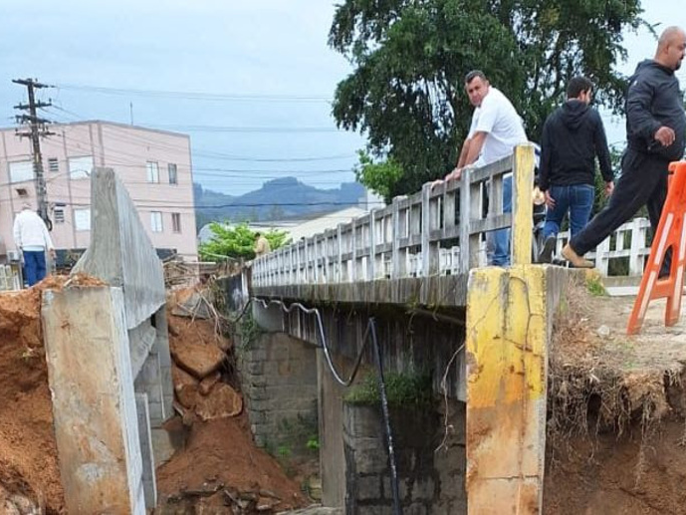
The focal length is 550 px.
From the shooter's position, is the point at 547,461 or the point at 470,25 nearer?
the point at 547,461

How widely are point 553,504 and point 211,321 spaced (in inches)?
618

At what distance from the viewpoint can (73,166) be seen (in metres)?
35.9

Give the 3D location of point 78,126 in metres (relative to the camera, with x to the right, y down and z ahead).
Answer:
(-16.95, -8.41, 35.74)

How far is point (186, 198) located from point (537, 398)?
128 feet

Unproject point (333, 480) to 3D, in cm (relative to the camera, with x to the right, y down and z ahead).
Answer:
(-20, 460, 1142)

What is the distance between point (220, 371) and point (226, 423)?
7.44ft

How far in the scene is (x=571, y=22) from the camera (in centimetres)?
1626

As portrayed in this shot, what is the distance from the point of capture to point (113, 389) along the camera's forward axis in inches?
115

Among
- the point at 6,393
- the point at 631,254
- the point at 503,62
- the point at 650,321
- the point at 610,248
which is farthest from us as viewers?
the point at 503,62

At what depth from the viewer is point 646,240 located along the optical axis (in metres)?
10.6

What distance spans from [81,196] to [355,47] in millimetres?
25796

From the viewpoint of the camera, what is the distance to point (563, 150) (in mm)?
5218

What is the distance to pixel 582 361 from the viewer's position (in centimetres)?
324

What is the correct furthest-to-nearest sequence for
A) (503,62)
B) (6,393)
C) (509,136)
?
(503,62)
(509,136)
(6,393)

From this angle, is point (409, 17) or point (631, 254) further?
point (409, 17)

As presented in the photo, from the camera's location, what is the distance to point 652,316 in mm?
4128

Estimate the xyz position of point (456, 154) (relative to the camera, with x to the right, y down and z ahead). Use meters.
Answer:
(3.34, -3.01, 16.21)

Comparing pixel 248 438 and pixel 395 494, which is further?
pixel 248 438

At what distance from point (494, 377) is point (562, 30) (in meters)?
16.5

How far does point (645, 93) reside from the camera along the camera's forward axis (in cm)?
421

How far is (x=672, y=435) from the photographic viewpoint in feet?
9.52

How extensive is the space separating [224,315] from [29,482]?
15804 millimetres
